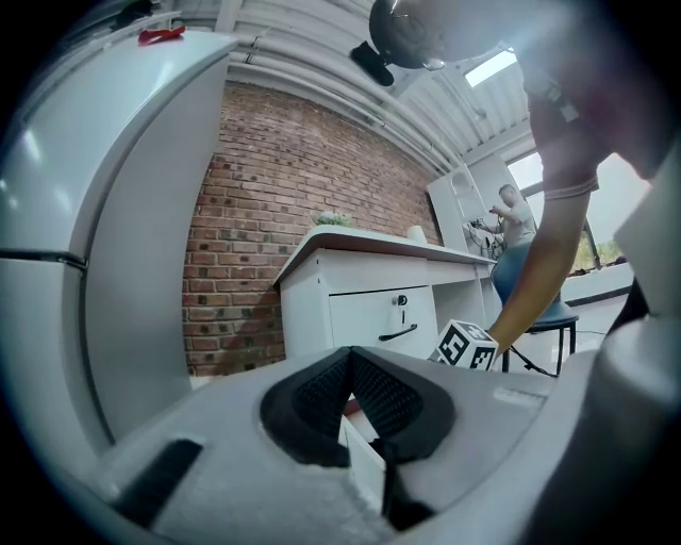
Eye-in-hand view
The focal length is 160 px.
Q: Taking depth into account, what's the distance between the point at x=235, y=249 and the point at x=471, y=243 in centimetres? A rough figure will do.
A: about 227 cm
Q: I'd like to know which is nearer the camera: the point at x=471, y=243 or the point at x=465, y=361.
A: the point at x=465, y=361
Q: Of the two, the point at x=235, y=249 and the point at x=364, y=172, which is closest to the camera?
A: the point at x=235, y=249
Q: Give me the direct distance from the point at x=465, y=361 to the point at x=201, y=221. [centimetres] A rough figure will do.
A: about 99 cm
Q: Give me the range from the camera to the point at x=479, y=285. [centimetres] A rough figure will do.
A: about 67 cm
